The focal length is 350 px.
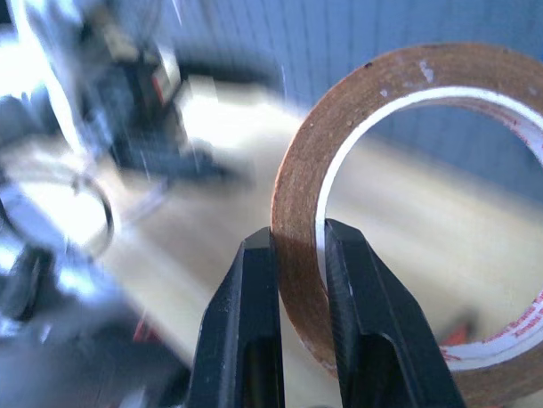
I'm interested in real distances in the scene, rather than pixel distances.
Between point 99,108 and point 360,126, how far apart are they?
14.2 cm

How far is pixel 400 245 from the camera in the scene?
1.109 feet

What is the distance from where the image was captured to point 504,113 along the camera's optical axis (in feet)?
0.346

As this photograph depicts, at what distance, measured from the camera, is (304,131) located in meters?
0.103

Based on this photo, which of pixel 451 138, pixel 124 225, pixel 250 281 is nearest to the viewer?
pixel 250 281

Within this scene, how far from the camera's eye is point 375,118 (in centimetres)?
10.3

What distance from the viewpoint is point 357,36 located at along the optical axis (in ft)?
0.964

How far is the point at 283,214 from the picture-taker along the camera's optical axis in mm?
101

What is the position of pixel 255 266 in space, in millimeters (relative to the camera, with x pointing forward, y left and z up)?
(78, 3, -14)

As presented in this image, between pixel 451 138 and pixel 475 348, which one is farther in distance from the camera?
pixel 451 138

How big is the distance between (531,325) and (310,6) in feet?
0.955

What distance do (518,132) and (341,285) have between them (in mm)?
83

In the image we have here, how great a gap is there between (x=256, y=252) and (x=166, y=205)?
1.109 ft

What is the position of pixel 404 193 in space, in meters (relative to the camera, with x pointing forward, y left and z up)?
(0.366, -0.139, 0.011)

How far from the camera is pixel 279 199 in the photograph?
0.102m

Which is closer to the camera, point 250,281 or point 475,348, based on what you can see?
point 250,281

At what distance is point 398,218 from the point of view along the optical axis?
353 mm

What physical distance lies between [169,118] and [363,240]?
14.4cm

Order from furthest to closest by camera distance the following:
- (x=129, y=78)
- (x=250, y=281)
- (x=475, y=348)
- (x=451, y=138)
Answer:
(x=451, y=138) > (x=129, y=78) > (x=475, y=348) > (x=250, y=281)

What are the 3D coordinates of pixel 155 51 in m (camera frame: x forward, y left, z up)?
(0.191, 0.064, 0.084)

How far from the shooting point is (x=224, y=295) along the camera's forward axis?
0.072 metres

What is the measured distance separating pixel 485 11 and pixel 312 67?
17.1 centimetres

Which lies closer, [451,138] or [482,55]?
[482,55]
